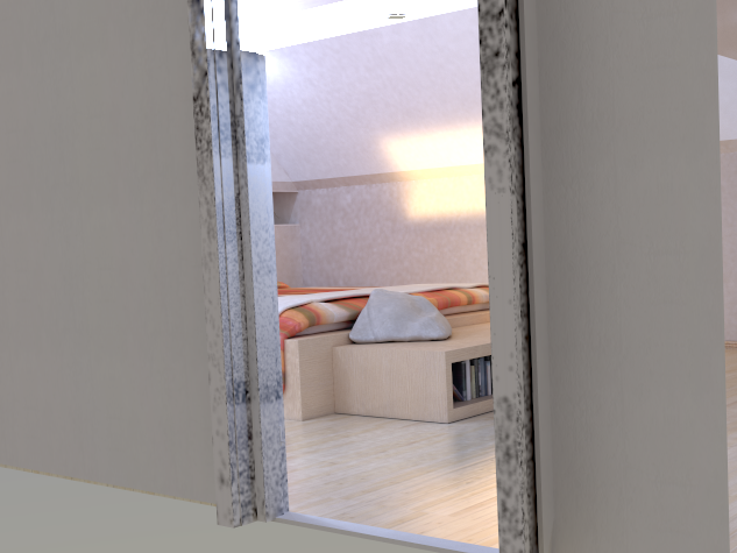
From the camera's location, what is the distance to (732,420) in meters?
4.02

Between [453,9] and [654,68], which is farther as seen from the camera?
[453,9]

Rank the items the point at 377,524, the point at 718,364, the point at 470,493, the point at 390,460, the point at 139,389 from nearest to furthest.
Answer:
the point at 718,364 → the point at 377,524 → the point at 470,493 → the point at 139,389 → the point at 390,460

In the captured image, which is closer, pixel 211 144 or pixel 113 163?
pixel 211 144

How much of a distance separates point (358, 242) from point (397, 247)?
415 mm

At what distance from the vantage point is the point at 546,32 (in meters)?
2.34

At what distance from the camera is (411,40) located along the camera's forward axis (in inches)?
273

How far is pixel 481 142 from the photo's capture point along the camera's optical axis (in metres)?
7.34

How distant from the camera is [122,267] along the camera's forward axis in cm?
343

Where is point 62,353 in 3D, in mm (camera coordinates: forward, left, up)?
(3685, 1068, -270)

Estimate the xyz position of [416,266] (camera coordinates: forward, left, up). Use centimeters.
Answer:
(805, -37, 8)

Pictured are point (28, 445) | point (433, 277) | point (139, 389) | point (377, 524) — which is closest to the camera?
point (377, 524)

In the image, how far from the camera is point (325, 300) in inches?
201

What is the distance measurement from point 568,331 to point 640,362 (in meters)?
0.19

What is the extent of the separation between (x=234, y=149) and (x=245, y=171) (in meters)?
0.07

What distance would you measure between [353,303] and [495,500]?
7.09 feet

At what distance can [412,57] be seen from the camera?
7042 mm

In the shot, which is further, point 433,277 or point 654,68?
point 433,277

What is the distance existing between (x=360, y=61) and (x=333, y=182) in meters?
1.44

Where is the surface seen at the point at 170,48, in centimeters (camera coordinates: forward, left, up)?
(320, 60, 69)

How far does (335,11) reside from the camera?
7.06m

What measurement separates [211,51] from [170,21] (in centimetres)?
42

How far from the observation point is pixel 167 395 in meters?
3.32
